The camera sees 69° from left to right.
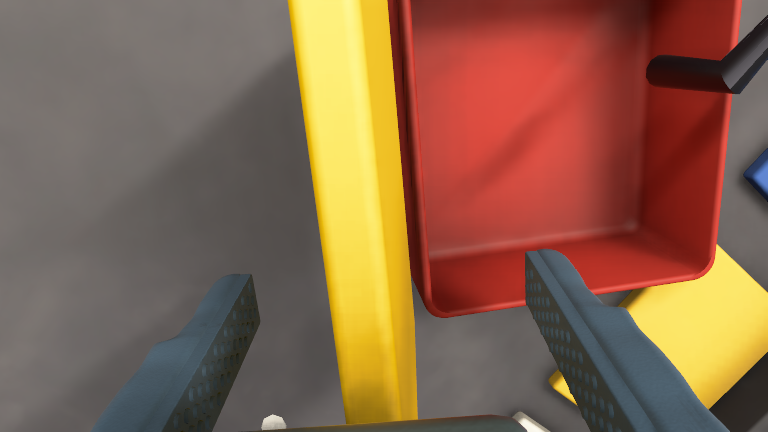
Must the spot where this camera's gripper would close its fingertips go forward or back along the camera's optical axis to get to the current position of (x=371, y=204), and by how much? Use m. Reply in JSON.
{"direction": "back", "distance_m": 0.101}

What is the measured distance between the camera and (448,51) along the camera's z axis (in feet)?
0.70

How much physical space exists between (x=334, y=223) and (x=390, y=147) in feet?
0.14

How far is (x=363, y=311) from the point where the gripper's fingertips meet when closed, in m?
0.10

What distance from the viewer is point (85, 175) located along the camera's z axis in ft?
0.70

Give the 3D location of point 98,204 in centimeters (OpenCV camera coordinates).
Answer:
(-11.2, -0.4, 21.7)

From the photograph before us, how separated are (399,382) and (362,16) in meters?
0.05

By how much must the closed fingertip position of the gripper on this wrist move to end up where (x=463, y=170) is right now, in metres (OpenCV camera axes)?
(0.031, -0.040, 0.063)

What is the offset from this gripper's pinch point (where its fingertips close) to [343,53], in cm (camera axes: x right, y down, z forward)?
(-0.6, -3.9, -10.7)

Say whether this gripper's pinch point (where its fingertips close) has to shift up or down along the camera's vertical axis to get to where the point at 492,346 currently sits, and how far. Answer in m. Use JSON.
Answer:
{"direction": "down", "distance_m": 0.040}

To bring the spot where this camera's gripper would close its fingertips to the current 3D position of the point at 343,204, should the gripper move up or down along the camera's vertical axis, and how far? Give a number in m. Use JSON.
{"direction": "up", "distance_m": 0.023}

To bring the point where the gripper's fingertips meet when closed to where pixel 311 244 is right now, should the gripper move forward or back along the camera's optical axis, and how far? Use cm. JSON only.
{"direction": "forward", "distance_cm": 6.7}

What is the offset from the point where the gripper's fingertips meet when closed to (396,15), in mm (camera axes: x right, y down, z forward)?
(2, -84, 5)

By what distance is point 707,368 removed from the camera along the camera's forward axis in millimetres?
273

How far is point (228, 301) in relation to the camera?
149 mm

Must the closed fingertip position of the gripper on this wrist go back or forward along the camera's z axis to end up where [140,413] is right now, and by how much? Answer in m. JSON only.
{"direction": "back", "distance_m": 0.063}

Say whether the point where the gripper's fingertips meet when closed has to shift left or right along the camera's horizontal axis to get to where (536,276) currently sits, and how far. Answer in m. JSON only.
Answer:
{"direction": "right", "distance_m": 0.040}

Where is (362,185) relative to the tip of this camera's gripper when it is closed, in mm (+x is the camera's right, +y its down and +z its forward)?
(-4, -25, -102)

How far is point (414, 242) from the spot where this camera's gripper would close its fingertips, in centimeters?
3.3
